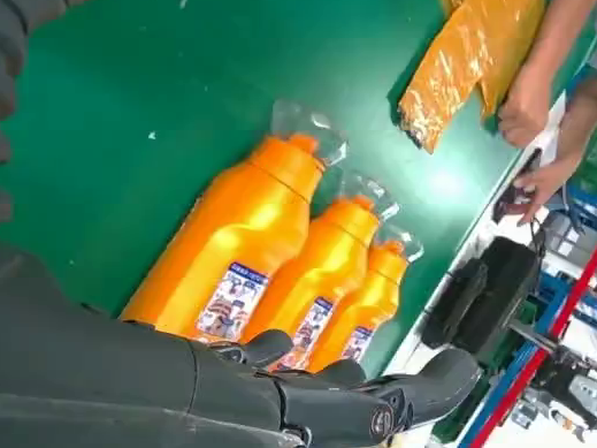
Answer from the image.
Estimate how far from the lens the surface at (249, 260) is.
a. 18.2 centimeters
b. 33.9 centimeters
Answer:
b
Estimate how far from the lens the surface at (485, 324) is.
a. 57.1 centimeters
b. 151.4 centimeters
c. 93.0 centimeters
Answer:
c
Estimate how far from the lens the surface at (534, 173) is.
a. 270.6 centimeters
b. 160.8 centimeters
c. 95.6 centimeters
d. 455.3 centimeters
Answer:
c
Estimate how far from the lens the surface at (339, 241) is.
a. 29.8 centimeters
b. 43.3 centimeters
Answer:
b
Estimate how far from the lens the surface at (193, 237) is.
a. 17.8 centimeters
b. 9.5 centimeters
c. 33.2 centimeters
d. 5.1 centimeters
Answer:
c
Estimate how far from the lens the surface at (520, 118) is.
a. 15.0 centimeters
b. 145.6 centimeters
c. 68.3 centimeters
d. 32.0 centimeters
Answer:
c
